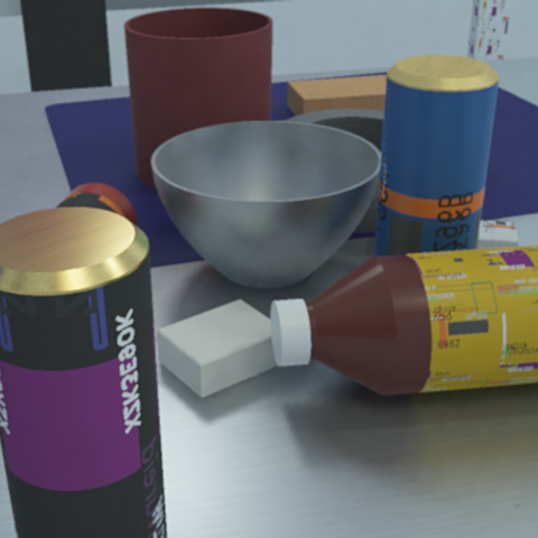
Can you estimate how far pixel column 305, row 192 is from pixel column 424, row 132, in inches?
6
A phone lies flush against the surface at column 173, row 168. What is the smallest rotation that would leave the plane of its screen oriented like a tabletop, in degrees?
75
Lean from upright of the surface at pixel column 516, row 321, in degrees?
27
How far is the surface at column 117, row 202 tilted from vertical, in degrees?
47
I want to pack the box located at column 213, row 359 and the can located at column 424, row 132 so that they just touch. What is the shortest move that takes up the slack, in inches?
3
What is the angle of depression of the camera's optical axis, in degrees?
28
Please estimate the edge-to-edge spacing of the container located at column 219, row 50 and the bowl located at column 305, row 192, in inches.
2
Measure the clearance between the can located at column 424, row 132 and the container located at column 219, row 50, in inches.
7
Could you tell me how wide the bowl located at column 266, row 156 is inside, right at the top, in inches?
5
